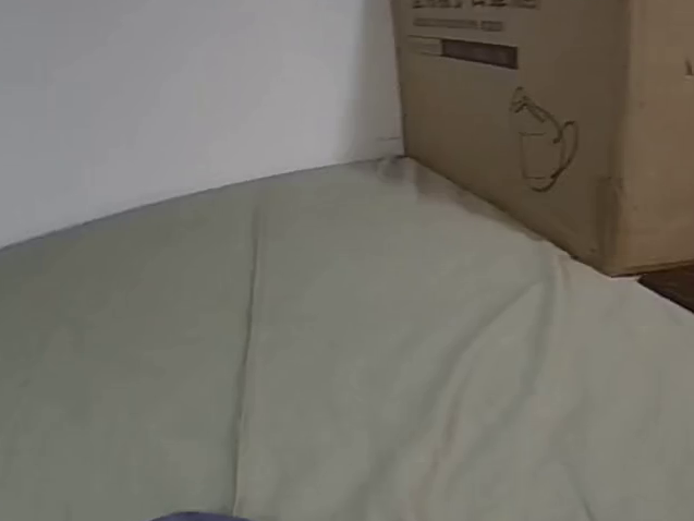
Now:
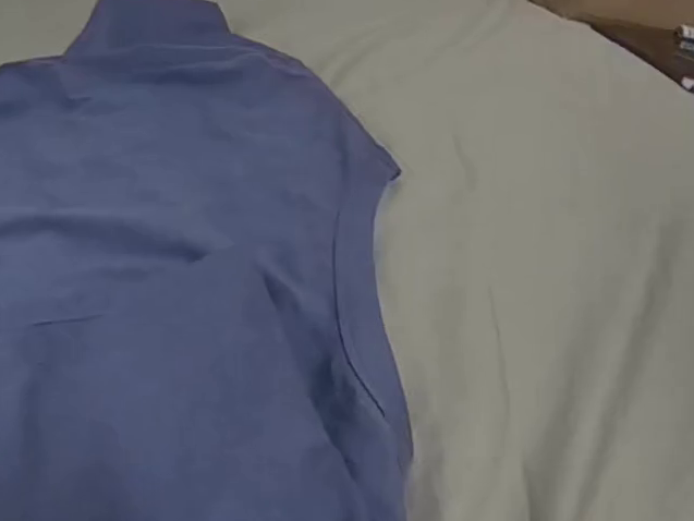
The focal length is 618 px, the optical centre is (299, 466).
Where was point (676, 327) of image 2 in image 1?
out of view
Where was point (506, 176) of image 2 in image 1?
out of view
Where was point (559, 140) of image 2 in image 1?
[672, 474]
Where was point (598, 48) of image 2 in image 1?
[659, 315]
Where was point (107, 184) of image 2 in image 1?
out of view
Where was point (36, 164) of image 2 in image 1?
out of view
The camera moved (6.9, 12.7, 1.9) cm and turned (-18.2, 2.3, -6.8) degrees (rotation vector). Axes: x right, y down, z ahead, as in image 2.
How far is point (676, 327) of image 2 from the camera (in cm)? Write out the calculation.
Match in image 1: out of view, so can't triangulate
Depth ≈ 25.2 cm
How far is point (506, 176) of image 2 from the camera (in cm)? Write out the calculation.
Match in image 1: out of view, so can't triangulate
Depth ≈ 31.2 cm
